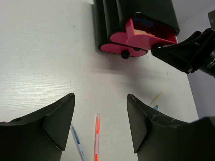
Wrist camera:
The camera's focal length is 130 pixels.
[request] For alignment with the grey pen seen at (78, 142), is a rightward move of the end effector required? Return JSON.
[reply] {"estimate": false}
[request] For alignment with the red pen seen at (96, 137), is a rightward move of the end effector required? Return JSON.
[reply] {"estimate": false}
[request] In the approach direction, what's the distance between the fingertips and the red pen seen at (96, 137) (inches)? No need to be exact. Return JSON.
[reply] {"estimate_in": 1}
